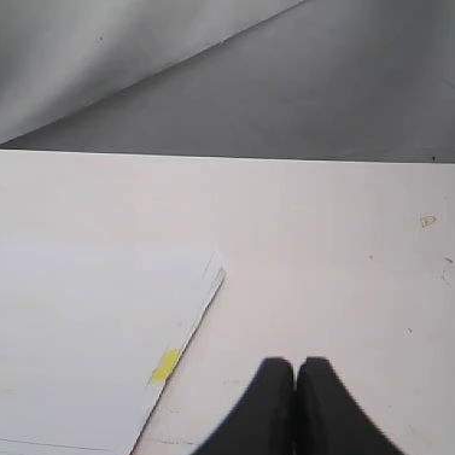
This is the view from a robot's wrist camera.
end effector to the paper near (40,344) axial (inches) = 10.4
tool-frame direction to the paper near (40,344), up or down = down
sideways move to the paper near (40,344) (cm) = left 16.6
